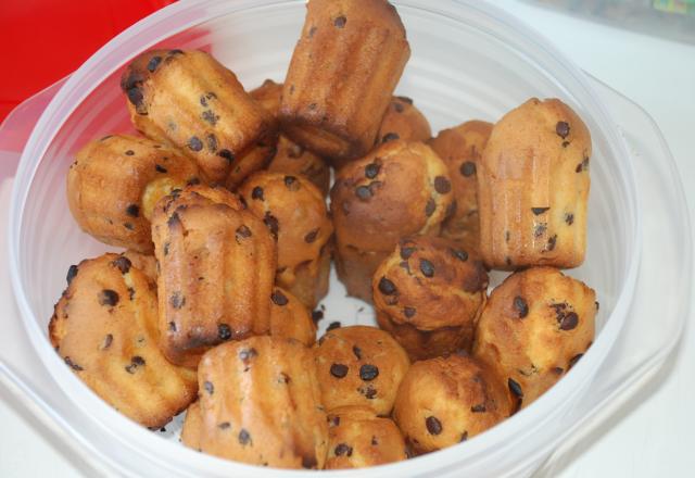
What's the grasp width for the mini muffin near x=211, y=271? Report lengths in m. I'd estimate 0.033 m.
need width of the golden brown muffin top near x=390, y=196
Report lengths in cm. Roughly 4.0 cm.
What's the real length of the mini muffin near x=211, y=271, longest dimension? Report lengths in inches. Around 2.0 in, longest side.
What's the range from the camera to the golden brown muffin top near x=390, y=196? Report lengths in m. 0.407 m.
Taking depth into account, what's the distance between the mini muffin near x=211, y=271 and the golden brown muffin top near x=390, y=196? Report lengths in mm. Around 67 mm, point to point.
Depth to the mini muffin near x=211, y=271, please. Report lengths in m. Maybe 0.372 m.
